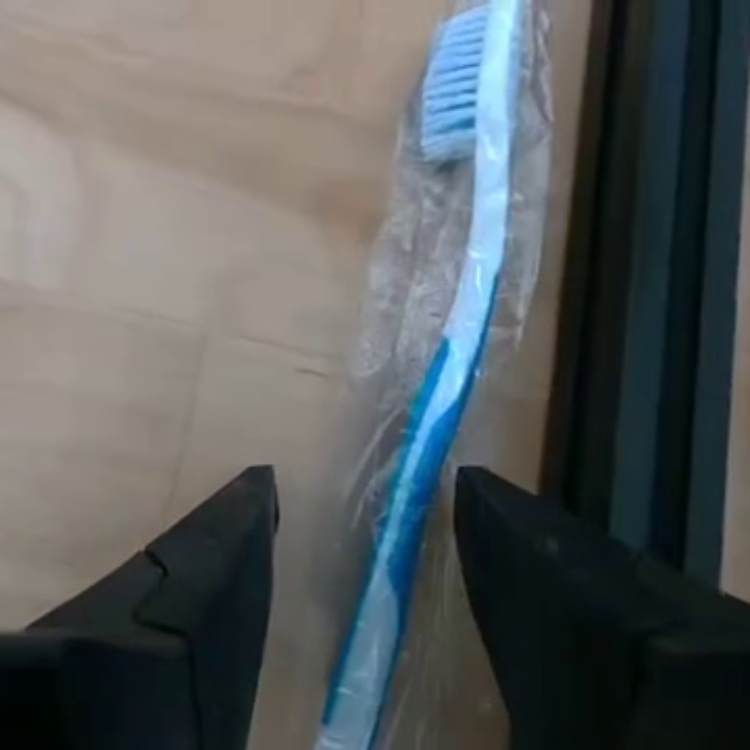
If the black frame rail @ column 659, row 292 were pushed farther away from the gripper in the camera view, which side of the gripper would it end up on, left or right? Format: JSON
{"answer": "right"}
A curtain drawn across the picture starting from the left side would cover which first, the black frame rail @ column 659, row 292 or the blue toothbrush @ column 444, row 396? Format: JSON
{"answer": "the blue toothbrush"}
